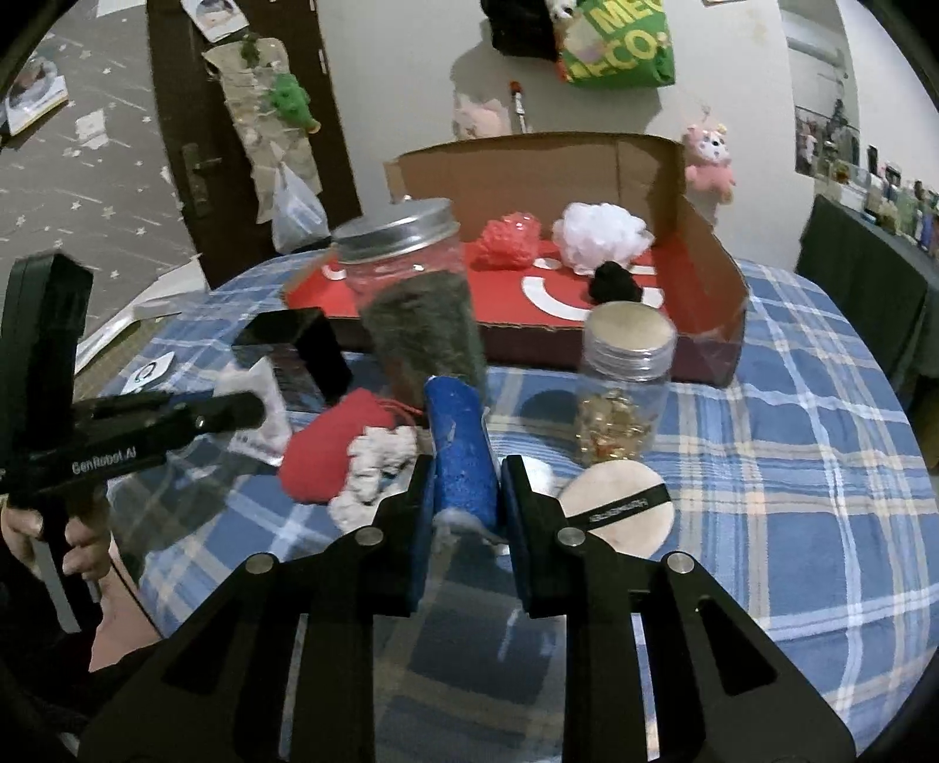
- How far is the blue soft roll at (468, 483) from me, looking through this camera? In inches, please. A rough figure will do.
- 4 in.
- 2 in of clearance, enough for the blue soft roll at (468, 483)? (yes/no)
- Yes.
- Say how far the red heart cushion at (314, 467) is from the black pompom at (611, 284). In inches, please. A rough figure will do.
- 10 in.
- Checking: how far is the round powder puff at (611, 480) from my camera right now? In inches, please. A rough figure will do.
- 6 in.
- What's the range from the camera to the cardboard box at (490, 178)? In inches, please. A rough figure will do.
- 16 in.
